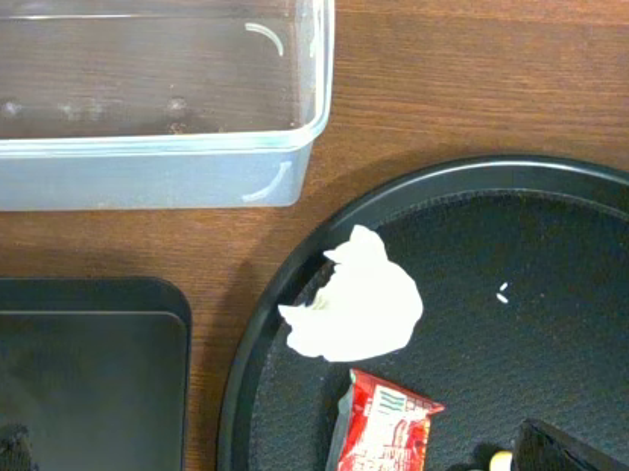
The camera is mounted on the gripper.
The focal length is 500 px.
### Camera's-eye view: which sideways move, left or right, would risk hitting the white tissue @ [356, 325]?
right

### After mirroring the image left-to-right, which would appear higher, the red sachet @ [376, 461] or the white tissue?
the white tissue

